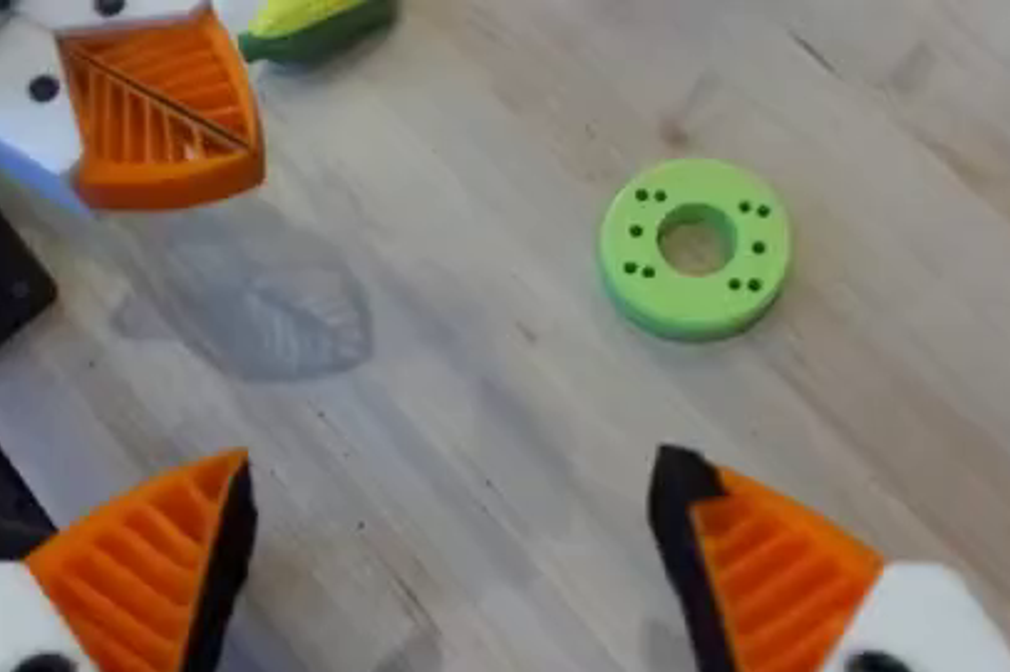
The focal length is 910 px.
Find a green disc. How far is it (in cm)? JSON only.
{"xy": [693, 189], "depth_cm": 43.6}
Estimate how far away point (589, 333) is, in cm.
44.3
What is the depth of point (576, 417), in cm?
43.4
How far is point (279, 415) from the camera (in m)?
0.45
